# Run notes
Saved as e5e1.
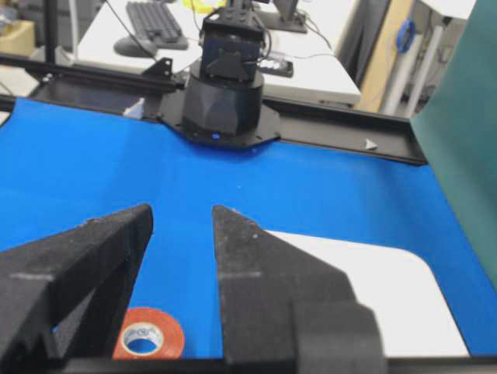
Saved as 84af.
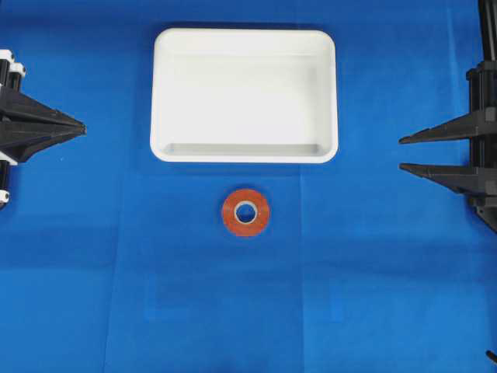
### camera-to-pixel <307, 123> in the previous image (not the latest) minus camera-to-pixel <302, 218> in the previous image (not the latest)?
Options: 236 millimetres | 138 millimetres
236 millimetres

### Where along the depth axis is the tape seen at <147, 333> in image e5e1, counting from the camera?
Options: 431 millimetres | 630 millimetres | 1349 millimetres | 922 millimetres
431 millimetres

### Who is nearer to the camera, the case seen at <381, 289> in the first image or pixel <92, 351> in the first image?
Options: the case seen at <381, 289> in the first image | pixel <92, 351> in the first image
pixel <92, 351> in the first image

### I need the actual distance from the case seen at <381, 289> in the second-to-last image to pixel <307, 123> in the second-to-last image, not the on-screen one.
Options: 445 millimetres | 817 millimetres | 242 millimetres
445 millimetres

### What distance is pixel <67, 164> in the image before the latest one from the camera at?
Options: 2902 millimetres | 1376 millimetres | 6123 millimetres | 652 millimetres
652 millimetres

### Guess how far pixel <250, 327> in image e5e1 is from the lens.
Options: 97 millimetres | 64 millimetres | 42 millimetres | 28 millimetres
64 millimetres

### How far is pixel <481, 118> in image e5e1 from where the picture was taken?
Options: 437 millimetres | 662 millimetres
662 millimetres

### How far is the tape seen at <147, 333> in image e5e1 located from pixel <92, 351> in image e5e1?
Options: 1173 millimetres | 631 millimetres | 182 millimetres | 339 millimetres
339 millimetres

